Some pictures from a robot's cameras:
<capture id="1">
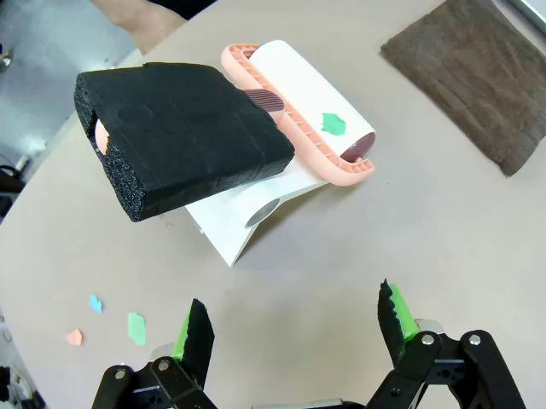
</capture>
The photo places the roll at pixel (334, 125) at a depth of 18.1 cm.
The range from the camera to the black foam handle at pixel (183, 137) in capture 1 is 11.4 cm.
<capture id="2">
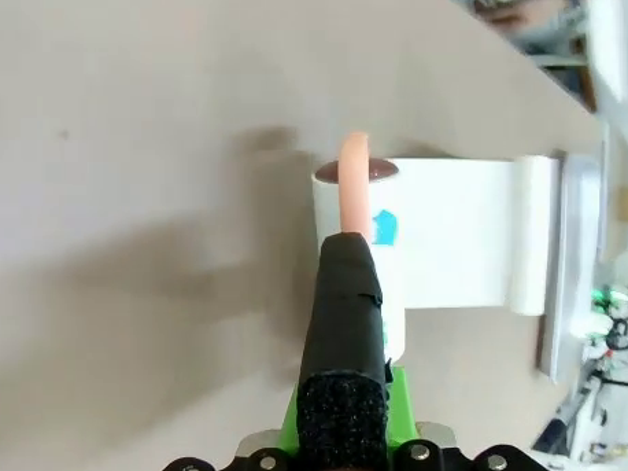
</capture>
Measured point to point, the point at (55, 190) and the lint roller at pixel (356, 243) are 11.1 cm apart.
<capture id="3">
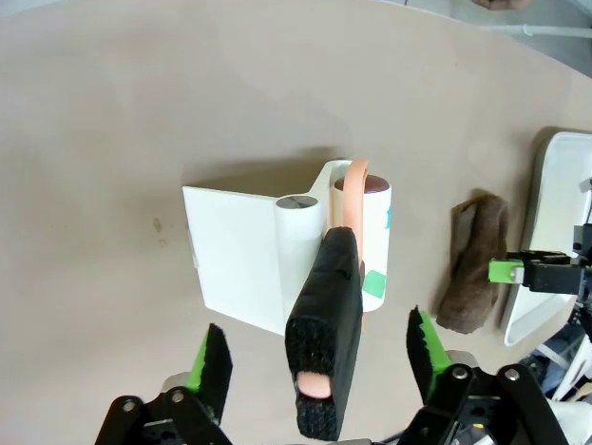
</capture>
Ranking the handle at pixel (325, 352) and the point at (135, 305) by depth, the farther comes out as the point at (135, 305).
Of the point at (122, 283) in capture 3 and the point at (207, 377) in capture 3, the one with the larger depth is the point at (122, 283) in capture 3.
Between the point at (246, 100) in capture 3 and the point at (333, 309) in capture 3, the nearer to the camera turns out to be the point at (333, 309) in capture 3.
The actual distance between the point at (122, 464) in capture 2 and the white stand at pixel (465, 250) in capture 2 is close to 24.7 cm.
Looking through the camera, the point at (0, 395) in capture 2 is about 14.9 cm away.
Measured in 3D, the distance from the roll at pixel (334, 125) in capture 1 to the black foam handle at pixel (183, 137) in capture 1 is 10.1 cm.
